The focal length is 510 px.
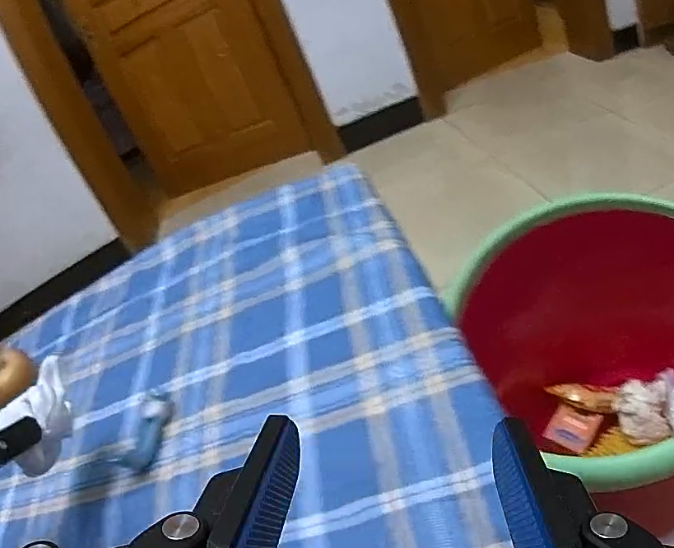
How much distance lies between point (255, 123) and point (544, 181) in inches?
49.78

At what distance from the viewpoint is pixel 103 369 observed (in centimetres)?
44.5

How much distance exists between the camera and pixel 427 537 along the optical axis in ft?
0.713

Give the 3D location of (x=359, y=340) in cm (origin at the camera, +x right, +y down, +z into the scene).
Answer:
(1.5, 4.5, 34.5)

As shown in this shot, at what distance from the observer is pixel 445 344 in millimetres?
310

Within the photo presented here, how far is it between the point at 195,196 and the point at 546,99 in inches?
62.45

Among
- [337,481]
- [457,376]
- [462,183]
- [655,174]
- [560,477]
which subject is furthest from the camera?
[462,183]

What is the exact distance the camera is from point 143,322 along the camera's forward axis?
479 millimetres

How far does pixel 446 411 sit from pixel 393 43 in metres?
1.802

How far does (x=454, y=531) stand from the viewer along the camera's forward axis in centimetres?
21.3

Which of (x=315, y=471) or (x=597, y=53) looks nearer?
(x=315, y=471)

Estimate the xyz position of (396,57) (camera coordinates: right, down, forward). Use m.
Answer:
(0.209, -0.835, 1.823)

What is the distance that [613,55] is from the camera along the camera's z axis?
6.372 feet

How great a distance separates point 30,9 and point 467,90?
1876mm

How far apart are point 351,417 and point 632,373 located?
344mm

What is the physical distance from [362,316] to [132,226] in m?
1.872

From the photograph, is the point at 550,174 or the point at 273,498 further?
the point at 550,174

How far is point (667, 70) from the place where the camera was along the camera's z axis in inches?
65.96

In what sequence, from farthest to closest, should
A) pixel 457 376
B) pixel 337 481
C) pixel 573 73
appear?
pixel 573 73 > pixel 457 376 > pixel 337 481

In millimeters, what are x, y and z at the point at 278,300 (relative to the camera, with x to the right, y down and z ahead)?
(-48, 22, 418)

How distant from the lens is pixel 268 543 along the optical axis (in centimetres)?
8.7

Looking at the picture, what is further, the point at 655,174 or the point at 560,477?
the point at 655,174

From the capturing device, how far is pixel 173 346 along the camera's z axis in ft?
1.397
